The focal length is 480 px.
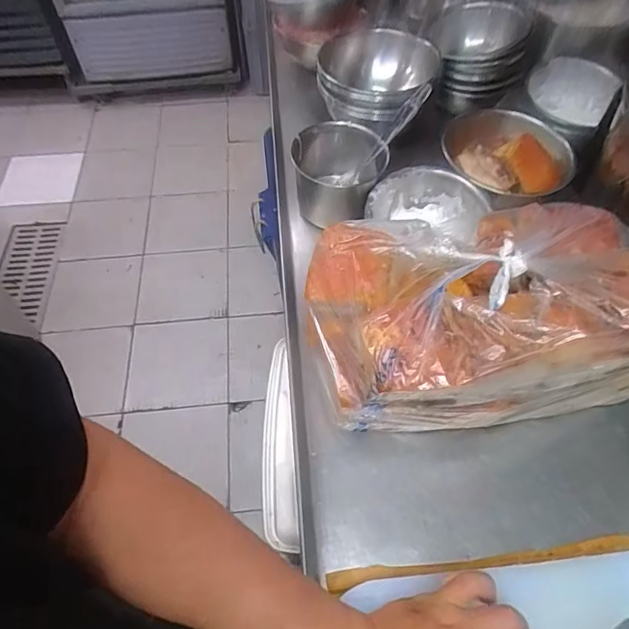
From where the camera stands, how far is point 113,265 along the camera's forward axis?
1.69 m

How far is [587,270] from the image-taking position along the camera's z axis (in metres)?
0.40

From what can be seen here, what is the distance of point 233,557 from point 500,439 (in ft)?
0.99

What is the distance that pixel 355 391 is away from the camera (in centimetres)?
39.9

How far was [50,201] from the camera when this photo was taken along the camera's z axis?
1942 mm

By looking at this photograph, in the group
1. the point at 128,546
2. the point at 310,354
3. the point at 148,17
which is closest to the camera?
the point at 128,546

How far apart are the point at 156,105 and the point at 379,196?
218.4 centimetres

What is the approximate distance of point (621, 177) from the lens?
1.789 ft

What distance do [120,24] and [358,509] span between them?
247.4 centimetres

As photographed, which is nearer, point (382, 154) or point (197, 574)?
point (197, 574)

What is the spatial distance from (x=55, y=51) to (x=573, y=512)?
2744mm

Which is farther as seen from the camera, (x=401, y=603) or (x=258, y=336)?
(x=258, y=336)

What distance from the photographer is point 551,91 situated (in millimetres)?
772

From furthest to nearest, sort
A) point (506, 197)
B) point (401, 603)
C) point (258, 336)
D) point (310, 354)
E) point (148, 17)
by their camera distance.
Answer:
point (148, 17) > point (258, 336) > point (506, 197) > point (310, 354) > point (401, 603)

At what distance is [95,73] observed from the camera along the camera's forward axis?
2.30 metres

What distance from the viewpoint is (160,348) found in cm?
152.4

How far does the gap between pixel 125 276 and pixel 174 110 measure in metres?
1.12

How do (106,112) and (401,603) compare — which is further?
(106,112)

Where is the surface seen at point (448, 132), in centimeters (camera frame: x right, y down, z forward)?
(18.7, -25.5, 67.1)

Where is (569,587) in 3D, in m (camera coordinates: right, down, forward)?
(0.208, 0.222, 0.392)

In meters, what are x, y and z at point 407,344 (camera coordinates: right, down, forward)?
(0.069, 0.023, 0.356)

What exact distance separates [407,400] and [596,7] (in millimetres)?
753

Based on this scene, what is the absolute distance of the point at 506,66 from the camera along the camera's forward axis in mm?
713
